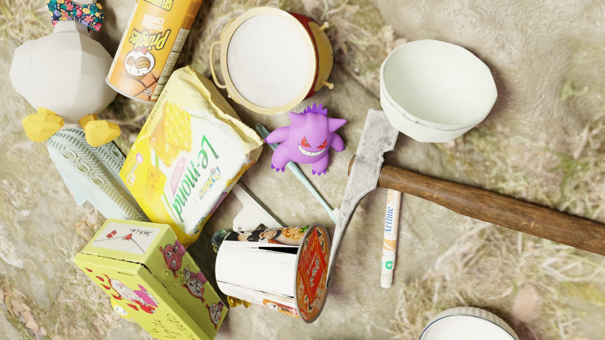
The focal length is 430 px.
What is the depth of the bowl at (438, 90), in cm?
45.6
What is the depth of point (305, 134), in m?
0.508
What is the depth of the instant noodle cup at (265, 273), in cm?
56.9
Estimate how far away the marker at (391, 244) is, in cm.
54.8
